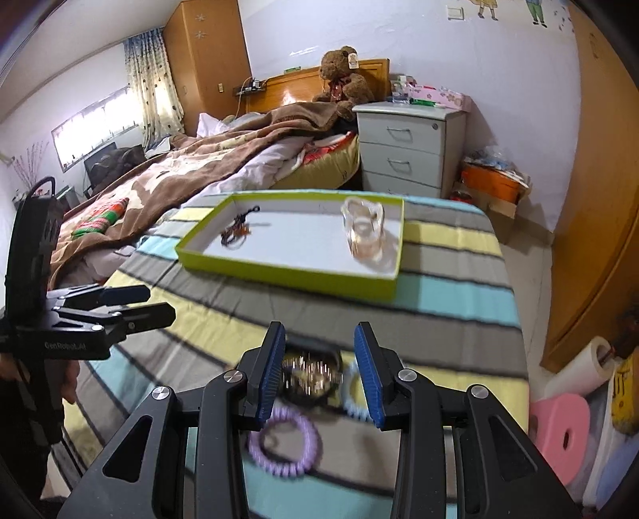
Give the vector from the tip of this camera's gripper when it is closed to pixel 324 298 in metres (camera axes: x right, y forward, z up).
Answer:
(0.005, 0.110, 0.007)

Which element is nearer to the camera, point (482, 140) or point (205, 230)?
point (205, 230)

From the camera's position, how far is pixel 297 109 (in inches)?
40.37

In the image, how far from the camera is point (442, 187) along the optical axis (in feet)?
2.860

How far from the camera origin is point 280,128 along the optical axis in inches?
35.41

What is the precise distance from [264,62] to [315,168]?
1608 mm

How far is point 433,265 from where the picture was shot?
249 millimetres

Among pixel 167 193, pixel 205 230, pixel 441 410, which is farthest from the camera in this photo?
pixel 167 193

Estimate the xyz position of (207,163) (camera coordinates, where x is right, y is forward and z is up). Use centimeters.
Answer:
(-50.6, 97.6, 48.2)

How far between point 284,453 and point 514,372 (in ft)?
0.629

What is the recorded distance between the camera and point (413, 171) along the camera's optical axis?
890 millimetres

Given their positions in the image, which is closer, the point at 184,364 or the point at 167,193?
the point at 184,364

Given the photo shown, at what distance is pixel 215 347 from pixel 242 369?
0.489ft

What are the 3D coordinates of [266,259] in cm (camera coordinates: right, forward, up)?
(-6.2, 29.2, 1.0)

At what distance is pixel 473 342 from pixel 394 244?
0.484 ft

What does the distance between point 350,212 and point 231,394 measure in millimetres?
248

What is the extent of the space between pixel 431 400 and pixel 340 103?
1179 mm

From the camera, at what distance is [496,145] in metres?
0.879

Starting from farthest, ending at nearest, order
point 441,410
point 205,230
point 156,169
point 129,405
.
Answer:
1. point 156,169
2. point 205,230
3. point 129,405
4. point 441,410

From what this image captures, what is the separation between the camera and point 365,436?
138 mm

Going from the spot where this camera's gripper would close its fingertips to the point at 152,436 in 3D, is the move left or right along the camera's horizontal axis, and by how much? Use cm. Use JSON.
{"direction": "left", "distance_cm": 4.8}

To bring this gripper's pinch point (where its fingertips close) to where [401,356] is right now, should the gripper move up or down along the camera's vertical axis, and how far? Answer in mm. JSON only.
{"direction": "down", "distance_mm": 35}

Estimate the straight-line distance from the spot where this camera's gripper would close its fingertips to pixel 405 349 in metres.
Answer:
0.094

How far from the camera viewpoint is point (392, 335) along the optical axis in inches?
7.73

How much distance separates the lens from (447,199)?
38.03 inches

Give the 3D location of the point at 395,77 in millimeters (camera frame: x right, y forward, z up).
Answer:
(435, 1023, 1069)

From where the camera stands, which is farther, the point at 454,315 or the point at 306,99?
the point at 306,99
